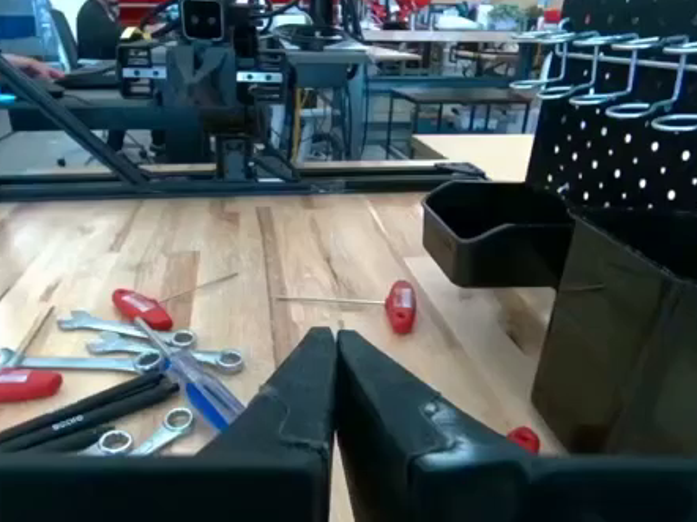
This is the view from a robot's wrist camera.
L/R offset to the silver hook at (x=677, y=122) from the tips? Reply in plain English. Something like 0.251 m right.
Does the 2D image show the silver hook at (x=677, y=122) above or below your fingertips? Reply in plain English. The silver hook at (x=677, y=122) appears above the fingertips in the 2D image.
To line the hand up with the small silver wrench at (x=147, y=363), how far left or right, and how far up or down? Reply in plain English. 0.107 m left and 0.133 m down, roughly.
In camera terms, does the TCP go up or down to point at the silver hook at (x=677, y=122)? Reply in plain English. Up, in the camera frame.
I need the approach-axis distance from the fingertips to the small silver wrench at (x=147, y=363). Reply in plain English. That'd be 0.211 m.
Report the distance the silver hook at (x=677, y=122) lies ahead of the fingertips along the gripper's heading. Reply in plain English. Roughly 0.256 m ahead of the tips.
